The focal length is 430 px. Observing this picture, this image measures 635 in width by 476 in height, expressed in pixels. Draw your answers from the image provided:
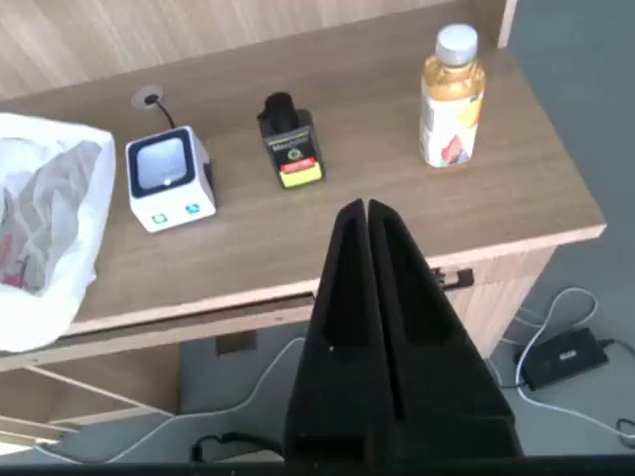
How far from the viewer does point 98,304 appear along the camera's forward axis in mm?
504

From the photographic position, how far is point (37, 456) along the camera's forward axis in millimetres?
1221

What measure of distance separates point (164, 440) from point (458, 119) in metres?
1.15

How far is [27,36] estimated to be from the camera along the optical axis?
70.2cm

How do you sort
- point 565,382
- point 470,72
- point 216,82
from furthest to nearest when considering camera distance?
point 565,382
point 216,82
point 470,72

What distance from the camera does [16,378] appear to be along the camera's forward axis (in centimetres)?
104.7

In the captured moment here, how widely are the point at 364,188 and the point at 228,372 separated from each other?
91.3 centimetres

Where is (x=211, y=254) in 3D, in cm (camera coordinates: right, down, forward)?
(-12.6, 2.0, 51.3)

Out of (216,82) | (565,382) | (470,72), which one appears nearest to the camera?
(470,72)

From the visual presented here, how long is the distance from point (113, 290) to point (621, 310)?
128.3 cm

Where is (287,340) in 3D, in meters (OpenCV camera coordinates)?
(-0.089, 0.306, 1.286)

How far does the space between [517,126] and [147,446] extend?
3.933 feet

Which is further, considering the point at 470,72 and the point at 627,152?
the point at 627,152

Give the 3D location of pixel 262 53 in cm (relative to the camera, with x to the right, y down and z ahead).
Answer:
(-9.2, -30.8, 71.8)

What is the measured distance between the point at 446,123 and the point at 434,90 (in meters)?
0.04

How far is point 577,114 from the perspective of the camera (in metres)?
1.53

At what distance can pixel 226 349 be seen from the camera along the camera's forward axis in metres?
1.30

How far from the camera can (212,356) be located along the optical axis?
1.29 metres

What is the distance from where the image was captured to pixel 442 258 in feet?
1.53

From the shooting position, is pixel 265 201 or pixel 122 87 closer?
pixel 265 201

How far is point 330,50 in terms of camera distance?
2.271ft

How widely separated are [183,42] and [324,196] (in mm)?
410

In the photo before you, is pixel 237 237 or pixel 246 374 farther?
pixel 246 374
